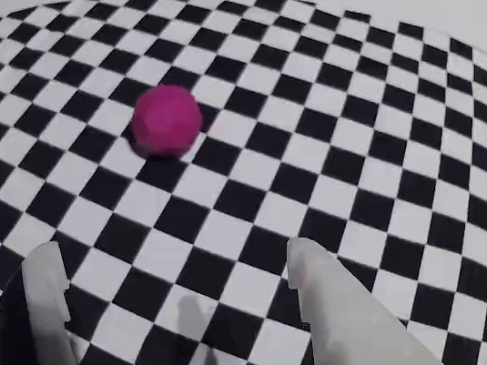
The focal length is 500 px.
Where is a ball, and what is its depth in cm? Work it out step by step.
Pixel: (167, 117)
Opposite edges: (164, 155), (167, 84)
Size in the image = √((167 − 164)² + (155 − 84)²) = 71 px
True size ≈ 3.3 cm
Depth = focal length × true size ÷ size in the image = 500 × 3.3 ÷ 71 = 23.2 cm
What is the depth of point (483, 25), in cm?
34.9
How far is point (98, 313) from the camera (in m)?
0.191
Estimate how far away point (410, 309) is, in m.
0.202
